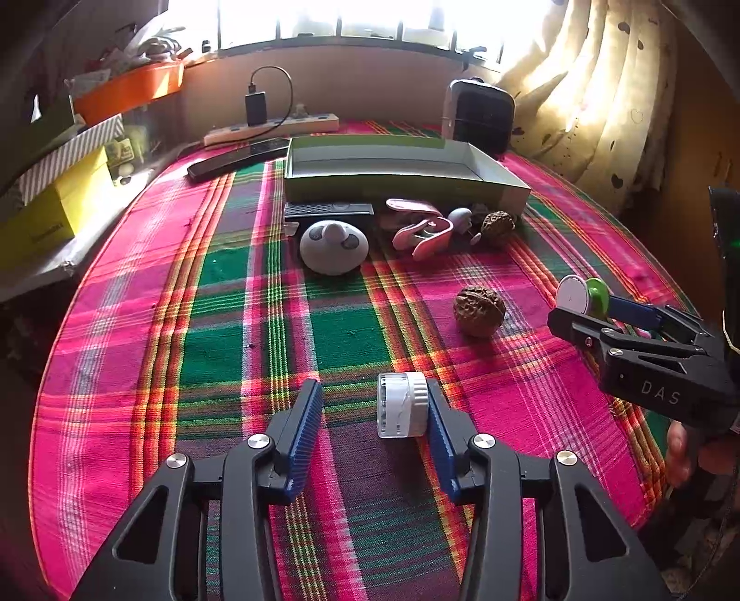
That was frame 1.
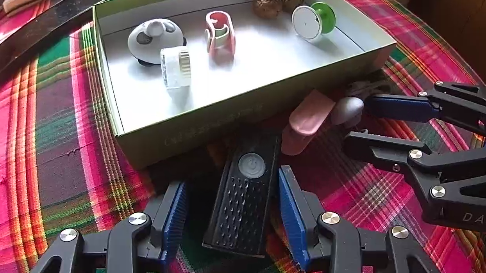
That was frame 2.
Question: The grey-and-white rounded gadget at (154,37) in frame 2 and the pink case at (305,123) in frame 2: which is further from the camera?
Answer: The grey-and-white rounded gadget.

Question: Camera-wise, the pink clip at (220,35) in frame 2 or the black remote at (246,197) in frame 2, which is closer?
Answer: The closer one is the black remote.

